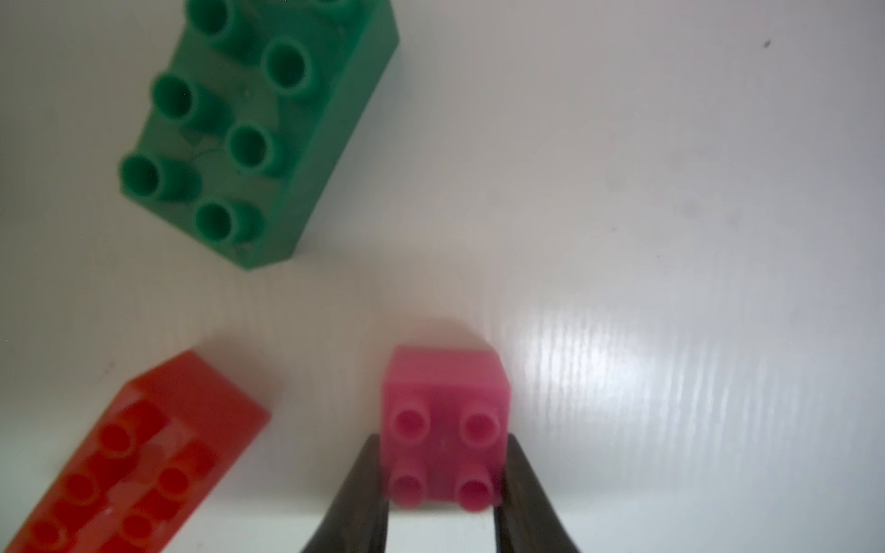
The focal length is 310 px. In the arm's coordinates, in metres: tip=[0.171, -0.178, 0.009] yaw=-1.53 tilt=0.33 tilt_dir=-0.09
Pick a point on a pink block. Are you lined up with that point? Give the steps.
Pink block: at (447, 388)
Where the gripper would land: (441, 449)
Offset right in the picture ≈ 0.000 m
Offset up in the picture ≈ 0.028 m
Picture right, in the arm's axes = (cos(yaw), sin(yaw)) = (cos(-1.53), sin(-1.53)) = (0.041, -0.999)
Picture up, in the arm's axes = (-sin(yaw), cos(yaw)) = (0.999, 0.041)
Move = offset right * picture right + offset up * picture up = 0.000 * (0.041, -0.999) + 0.028 * (0.999, 0.041) = (0.028, 0.001) m
New position = tip + move = (0.171, -0.178) + (0.028, 0.001) = (0.199, -0.177) m
Distance to move = sqrt(0.028^2 + 0.001^2) = 0.028 m
Lined up (within 0.02 m)? 0.028 >= 0.02, so no
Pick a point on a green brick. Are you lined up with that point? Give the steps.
Green brick: at (262, 91)
Where the gripper would land: (441, 449)
Offset right in the picture ≈ -0.038 m
Offset up in the picture ≈ 0.090 m
Picture right, in the arm's axes = (cos(yaw), sin(yaw)) = (cos(-1.53), sin(-1.53)) = (0.041, -0.999)
Picture up, in the arm's axes = (-sin(yaw), cos(yaw)) = (0.999, 0.041)
Move = offset right * picture right + offset up * picture up = -0.038 * (0.041, -0.999) + 0.090 * (0.999, 0.041) = (0.088, 0.042) m
New position = tip + move = (0.171, -0.178) + (0.088, 0.042) = (0.259, -0.136) m
Distance to move = sqrt(0.088^2 + 0.042^2) = 0.098 m
Lined up (within 0.02 m)? 0.098 >= 0.02, so no
